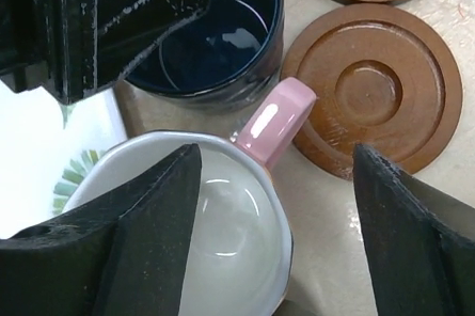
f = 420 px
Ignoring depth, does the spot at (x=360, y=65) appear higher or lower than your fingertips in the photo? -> The spot at (x=360, y=65) is higher in the photo.
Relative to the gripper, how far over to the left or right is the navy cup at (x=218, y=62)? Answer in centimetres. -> Close to 3.7cm left.
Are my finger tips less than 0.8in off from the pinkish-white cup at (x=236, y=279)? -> no
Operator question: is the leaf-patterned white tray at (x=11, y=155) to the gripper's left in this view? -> yes
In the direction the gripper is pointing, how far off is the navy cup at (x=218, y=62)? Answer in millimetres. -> About 106mm.
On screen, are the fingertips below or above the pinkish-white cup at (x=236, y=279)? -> In the frame, the fingertips are above the pinkish-white cup at (x=236, y=279).
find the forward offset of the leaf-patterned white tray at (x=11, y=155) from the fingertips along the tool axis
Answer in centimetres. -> 5.8cm ahead.
